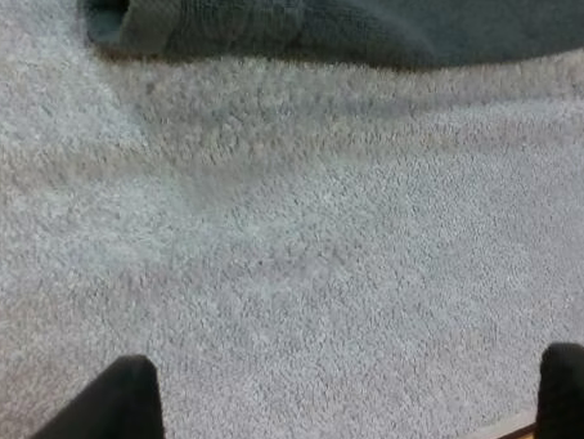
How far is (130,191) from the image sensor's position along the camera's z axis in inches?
11.62

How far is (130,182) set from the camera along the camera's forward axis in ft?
0.971

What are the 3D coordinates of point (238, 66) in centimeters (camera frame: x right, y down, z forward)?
(-2.2, -6.4, 32.6)

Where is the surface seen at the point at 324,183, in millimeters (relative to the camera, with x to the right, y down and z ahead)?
(14, -15, 335)

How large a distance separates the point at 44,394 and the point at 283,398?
8.9cm

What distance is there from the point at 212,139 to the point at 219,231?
0.037 meters

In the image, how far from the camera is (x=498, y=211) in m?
0.375

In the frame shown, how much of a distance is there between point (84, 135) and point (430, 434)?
18.7cm

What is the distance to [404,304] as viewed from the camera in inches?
13.42

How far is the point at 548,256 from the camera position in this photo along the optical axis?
384 mm

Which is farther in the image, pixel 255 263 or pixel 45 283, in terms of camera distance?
pixel 255 263

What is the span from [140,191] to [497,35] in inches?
8.08

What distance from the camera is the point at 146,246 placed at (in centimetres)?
29.3

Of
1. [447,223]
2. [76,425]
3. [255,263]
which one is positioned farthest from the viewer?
[447,223]

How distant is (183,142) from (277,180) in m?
0.042

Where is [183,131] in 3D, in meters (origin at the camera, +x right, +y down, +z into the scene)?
(-0.043, -0.034, 0.308)

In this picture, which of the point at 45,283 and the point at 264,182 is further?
the point at 264,182

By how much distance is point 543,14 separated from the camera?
0.412m

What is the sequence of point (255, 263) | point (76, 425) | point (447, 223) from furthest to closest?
point (447, 223) → point (255, 263) → point (76, 425)

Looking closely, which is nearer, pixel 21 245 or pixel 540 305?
pixel 21 245

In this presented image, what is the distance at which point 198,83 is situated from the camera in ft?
1.036

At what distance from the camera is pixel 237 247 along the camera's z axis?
0.310m

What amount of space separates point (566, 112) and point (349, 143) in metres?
0.138
